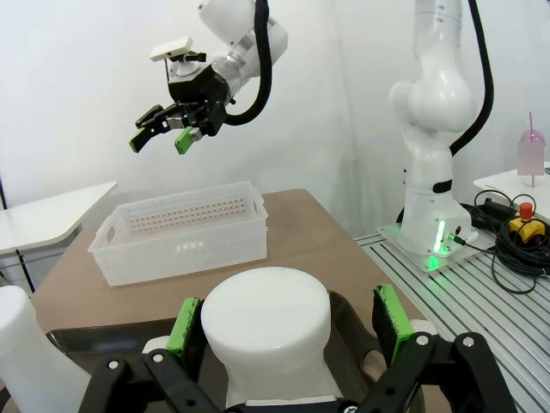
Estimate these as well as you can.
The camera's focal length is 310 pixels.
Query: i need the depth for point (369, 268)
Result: 427 millimeters
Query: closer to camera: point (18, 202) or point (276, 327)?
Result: Point (276, 327)
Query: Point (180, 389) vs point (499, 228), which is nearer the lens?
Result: Point (180, 389)
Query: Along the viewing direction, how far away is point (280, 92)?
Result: 1352 millimeters
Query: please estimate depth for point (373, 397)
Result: 69 millimeters
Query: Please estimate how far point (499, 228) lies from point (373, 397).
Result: 842 millimeters
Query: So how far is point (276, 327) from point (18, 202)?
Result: 1740 millimeters
